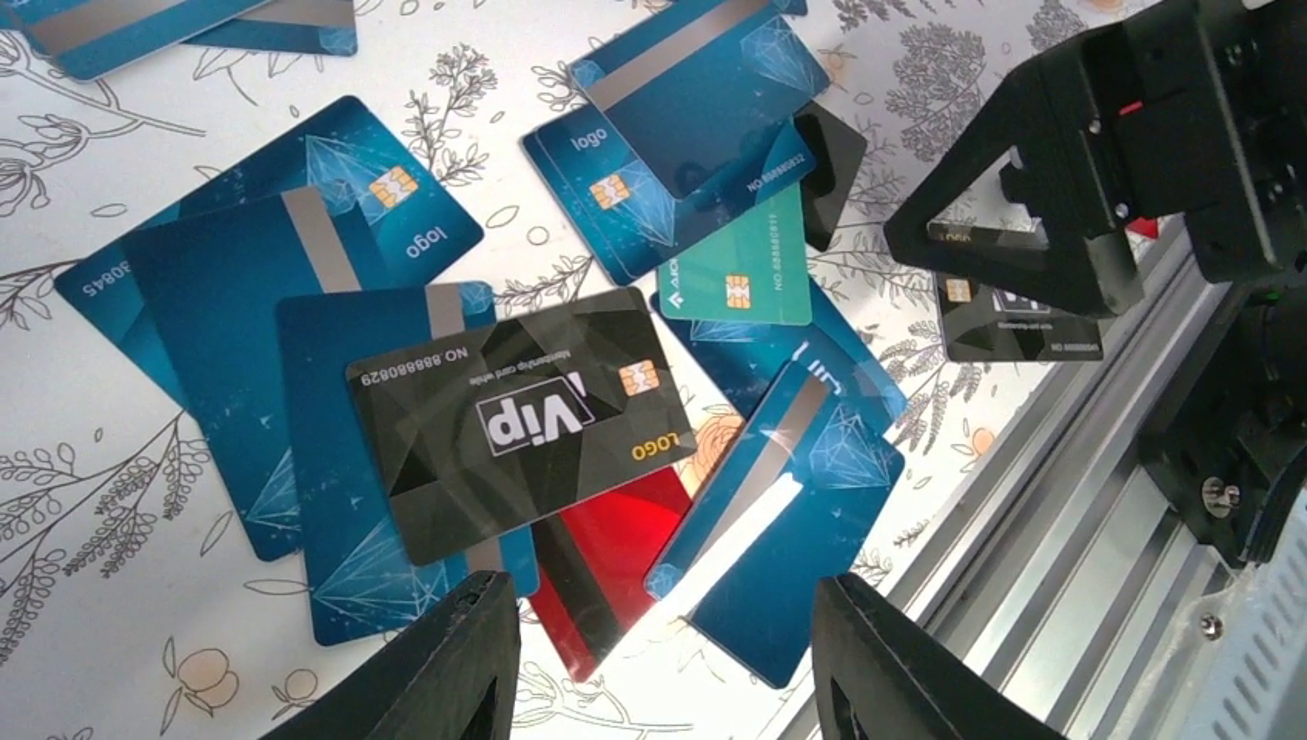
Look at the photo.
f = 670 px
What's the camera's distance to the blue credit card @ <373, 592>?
approx. 162 mm
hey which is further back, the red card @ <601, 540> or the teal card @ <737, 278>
the teal card
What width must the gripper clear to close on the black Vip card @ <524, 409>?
approx. 53 mm
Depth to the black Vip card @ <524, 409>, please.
approx. 183 mm
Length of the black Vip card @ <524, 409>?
approx. 84 mm
